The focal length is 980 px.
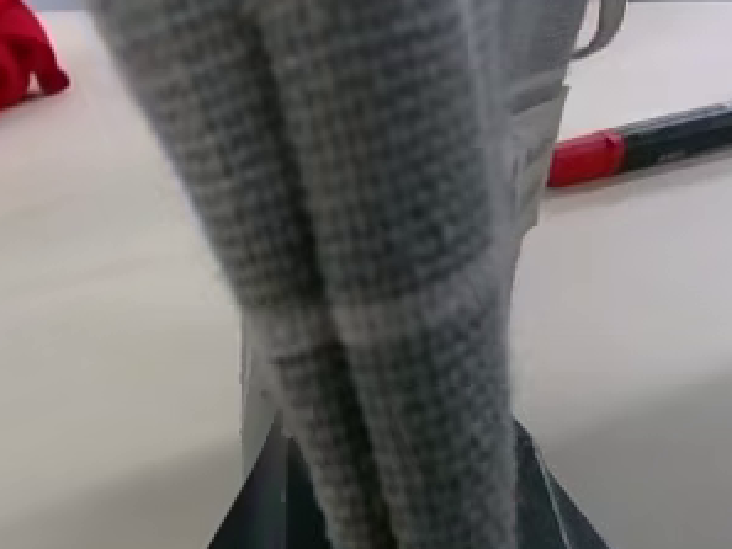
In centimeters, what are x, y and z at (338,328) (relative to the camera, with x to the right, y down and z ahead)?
(-0.2, 0.3, 5.6)

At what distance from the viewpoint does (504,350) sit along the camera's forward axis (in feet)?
0.191

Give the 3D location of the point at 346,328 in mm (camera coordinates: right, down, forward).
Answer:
(-1, 3, 56)

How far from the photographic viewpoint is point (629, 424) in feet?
0.772

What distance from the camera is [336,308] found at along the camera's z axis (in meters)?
0.056

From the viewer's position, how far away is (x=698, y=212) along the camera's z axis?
1.154 ft

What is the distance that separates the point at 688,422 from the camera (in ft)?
0.775

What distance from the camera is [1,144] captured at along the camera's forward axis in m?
0.512

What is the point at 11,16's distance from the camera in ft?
1.800

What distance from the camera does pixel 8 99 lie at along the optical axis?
0.566 meters

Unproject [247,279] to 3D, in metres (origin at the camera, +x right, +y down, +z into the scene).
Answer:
(-0.007, 0.000, 0.057)

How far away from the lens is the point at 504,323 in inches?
2.31
